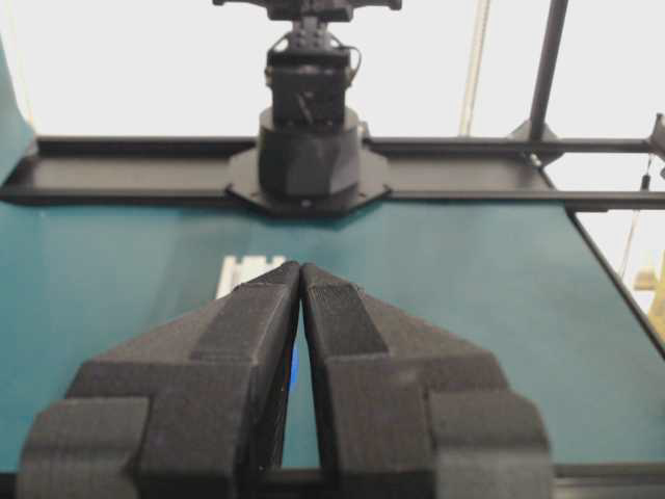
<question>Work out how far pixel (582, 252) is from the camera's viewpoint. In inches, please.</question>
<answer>About 29.6 inches from the camera.</answer>
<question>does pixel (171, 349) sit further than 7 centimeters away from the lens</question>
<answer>yes</answer>
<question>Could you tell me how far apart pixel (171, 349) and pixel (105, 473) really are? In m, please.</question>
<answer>Approximately 0.028 meters.</answer>
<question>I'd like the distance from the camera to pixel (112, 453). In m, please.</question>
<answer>Roughly 0.076 meters from the viewpoint.</answer>
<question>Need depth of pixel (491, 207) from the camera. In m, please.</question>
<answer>About 0.840 meters from the camera.</answer>
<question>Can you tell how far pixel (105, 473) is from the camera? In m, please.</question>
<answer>Pixel (105, 473) sits about 0.074 meters away.</answer>
